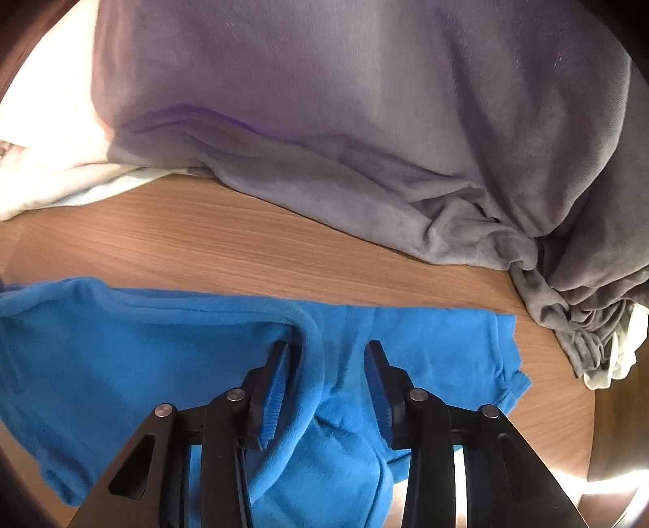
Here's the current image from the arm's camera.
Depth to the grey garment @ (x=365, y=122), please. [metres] 0.145
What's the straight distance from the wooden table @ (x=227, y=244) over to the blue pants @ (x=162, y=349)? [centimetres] 9.7
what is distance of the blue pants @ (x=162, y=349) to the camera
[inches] 5.2
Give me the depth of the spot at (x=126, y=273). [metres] 0.158
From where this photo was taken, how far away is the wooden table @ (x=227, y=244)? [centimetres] 19.1
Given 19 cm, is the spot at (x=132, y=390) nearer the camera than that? yes
